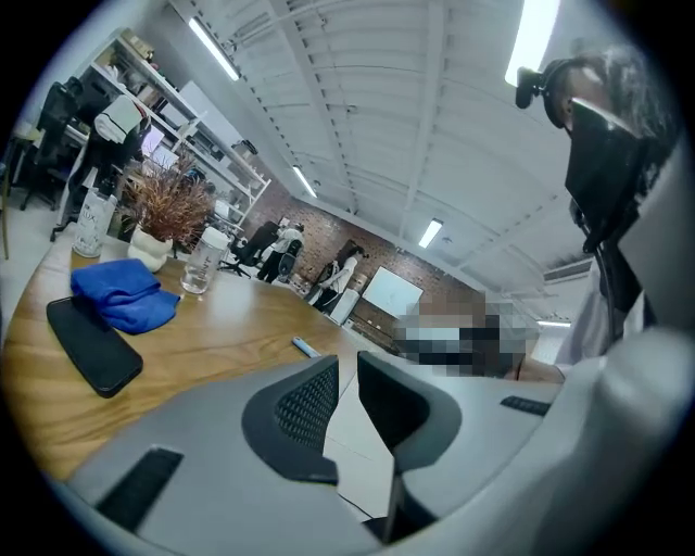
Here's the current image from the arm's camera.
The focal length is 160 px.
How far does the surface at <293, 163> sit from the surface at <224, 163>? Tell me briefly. About 5.4 feet.
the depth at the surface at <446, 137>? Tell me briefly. Roughly 4.5 feet.
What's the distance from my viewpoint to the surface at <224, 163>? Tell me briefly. About 7.6 feet from the camera.
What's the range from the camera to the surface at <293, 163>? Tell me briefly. Roughly 11.3 feet.
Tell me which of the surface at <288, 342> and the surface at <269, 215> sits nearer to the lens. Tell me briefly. the surface at <288, 342>
